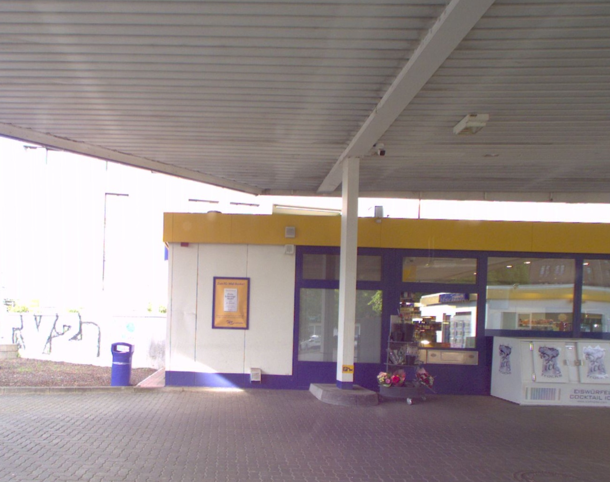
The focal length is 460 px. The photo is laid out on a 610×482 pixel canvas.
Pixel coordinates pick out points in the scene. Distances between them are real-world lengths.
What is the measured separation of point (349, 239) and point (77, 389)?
6.10 m

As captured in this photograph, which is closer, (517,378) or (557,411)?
(557,411)

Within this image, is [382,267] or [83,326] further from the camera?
[83,326]

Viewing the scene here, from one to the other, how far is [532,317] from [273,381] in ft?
31.8

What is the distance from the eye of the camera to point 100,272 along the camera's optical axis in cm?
3684

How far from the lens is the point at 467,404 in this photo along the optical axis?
8604 millimetres

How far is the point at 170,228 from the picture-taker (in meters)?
9.13

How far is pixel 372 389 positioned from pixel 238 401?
2969 millimetres

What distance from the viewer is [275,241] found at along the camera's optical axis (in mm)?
9482

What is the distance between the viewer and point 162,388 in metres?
8.50

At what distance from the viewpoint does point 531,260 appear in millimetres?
11373

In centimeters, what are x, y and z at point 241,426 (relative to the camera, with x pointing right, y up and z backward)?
(-88, -253, -606)

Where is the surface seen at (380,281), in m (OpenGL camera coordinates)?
(1.45, -0.85, -9.85)

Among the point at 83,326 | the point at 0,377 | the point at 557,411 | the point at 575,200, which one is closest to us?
the point at 557,411

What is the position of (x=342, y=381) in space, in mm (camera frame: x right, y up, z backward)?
(674, -2529, -8434)

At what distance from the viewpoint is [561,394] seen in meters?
9.06

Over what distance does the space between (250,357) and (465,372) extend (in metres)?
4.34

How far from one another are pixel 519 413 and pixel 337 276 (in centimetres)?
394

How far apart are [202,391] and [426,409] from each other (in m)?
4.05

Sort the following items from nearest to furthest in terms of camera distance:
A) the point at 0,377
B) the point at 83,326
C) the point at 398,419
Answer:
1. the point at 398,419
2. the point at 0,377
3. the point at 83,326

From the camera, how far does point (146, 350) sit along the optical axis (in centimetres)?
1323

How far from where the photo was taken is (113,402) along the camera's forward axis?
730 centimetres

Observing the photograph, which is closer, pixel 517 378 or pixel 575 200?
pixel 517 378
